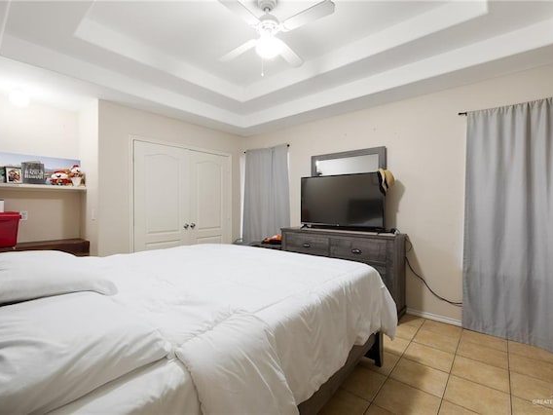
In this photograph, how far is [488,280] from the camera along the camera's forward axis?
8.58 ft

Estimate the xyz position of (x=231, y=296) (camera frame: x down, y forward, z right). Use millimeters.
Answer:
(434, 1320, -221)

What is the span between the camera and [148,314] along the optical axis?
1.13 m

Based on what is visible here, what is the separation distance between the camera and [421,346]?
2423mm

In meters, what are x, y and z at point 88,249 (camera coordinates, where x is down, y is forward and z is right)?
(0.50, 3.20, -2.23)

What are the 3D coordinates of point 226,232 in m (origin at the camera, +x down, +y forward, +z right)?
(0.42, 4.56, -0.85)

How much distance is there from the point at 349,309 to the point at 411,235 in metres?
1.94

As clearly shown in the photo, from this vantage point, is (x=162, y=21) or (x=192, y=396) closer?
(x=192, y=396)

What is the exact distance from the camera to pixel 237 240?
4.75m

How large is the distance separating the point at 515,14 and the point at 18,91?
4.57 metres

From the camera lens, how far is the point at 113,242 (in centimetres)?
318

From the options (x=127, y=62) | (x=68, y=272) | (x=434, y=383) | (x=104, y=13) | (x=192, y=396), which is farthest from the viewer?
(x=127, y=62)

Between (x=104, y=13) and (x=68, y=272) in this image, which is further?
(x=104, y=13)

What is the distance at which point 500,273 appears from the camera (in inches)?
100

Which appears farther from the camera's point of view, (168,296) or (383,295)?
(383,295)

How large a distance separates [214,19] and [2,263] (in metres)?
2.33

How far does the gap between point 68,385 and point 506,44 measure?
347cm

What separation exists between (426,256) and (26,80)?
178 inches

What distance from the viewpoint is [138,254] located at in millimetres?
2320

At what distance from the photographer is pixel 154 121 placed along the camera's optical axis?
11.6ft

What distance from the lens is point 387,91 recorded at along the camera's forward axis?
2939 millimetres

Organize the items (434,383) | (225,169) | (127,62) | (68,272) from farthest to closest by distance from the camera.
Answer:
(225,169), (127,62), (434,383), (68,272)

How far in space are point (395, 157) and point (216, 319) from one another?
2911 mm
